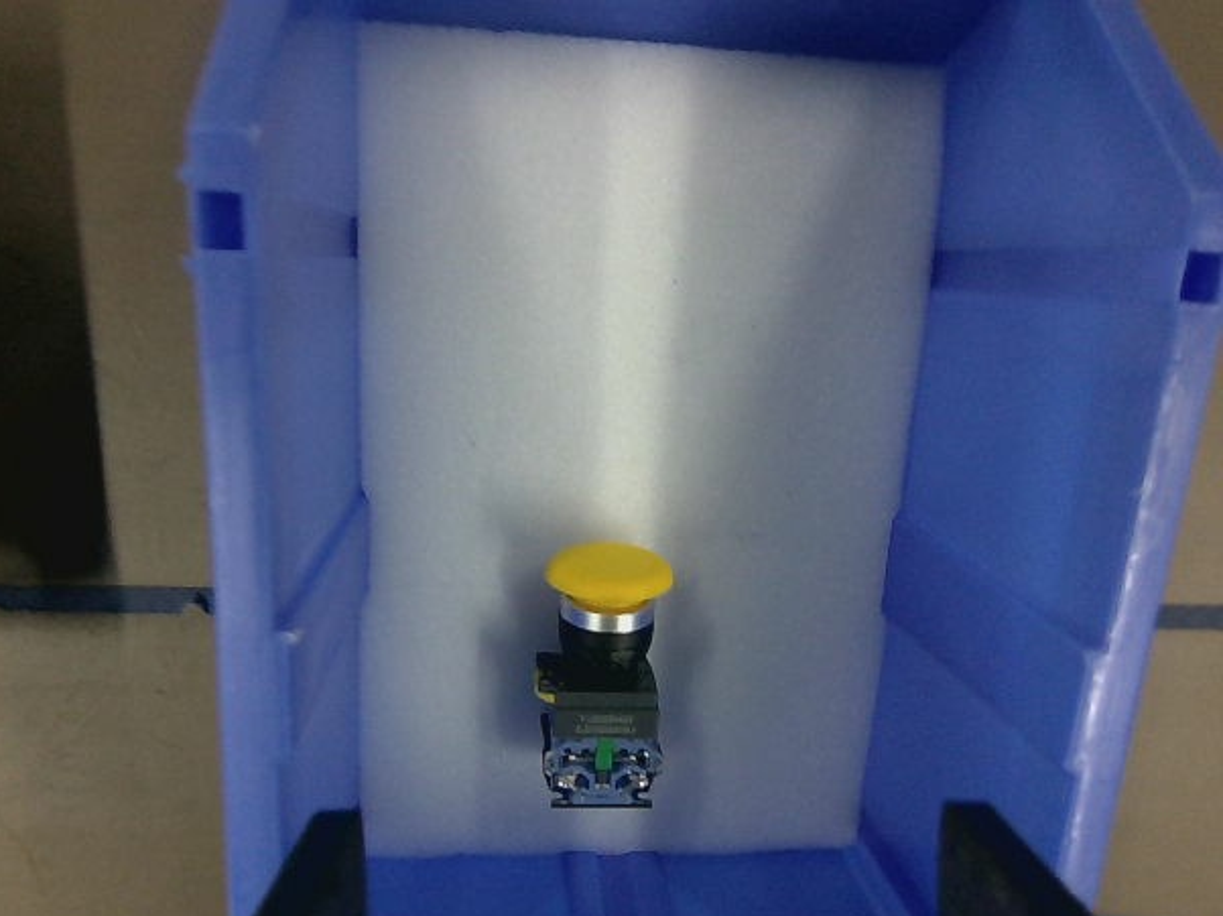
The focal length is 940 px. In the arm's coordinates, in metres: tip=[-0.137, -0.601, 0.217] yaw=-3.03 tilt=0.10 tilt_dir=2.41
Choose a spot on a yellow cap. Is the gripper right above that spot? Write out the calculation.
Yellow cap: at (606, 577)
Where the gripper would land: (580, 571)
Error right in the picture: about 0.009 m
Error up in the picture: about -0.003 m
Picture right, in the arm's axes = (cos(yaw), sin(yaw)) = (cos(-3.03), sin(-3.03)) = (-0.994, -0.111)
Picture up, in the arm's axes = (-sin(yaw), cos(yaw)) = (0.111, -0.994)
Move = error right * picture right + error up * picture up = 0.009 * (-0.994, -0.111) + (-0.003) * (0.111, -0.994) = (-0.009, 0.002) m
Goal = tip + move = (-0.137, -0.601) + (-0.009, 0.002) = (-0.146, -0.599) m
Distance to move = sqrt((-0.009)^2 + 0.002^2) = 0.009 m
Lined up (within 0.02 m)? 0.009 < 0.02, so yes
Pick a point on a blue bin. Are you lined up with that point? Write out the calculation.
Blue bin: at (1071, 325)
Where the gripper would land: (580, 571)
Error right in the picture: about 0.133 m
Error up in the picture: about 0.079 m
Picture right, in the arm's axes = (cos(yaw), sin(yaw)) = (cos(-3.03), sin(-3.03)) = (-0.994, -0.111)
Picture up, in the arm's axes = (-sin(yaw), cos(yaw)) = (0.111, -0.994)
Move = error right * picture right + error up * picture up = 0.133 * (-0.994, -0.111) + 0.079 * (0.111, -0.994) = (-0.123, -0.093) m
Goal = tip + move = (-0.137, -0.601) + (-0.123, -0.093) = (-0.260, -0.694) m
Distance to move = sqrt((-0.123)^2 + (-0.093)^2) = 0.154 m
Lined up (within 0.02 m)? 0.154 >= 0.02, so no
